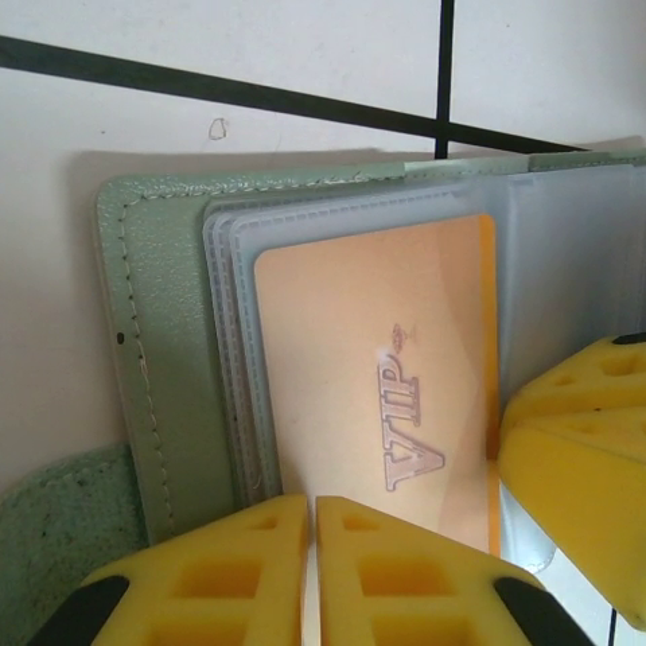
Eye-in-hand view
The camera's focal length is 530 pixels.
Question: Tell me which way, left or right, the TCP should go for the orange vip card at (381, 390).
Answer: right

Question: In the wrist-mounted camera's frame, is an up or a down shift needed to point at the orange vip card at (381, 390)?
Answer: up

Question: Distance of the orange vip card at (381, 390) from the lens? Roughly is fine. Don't use digits.
Answer: ten centimetres

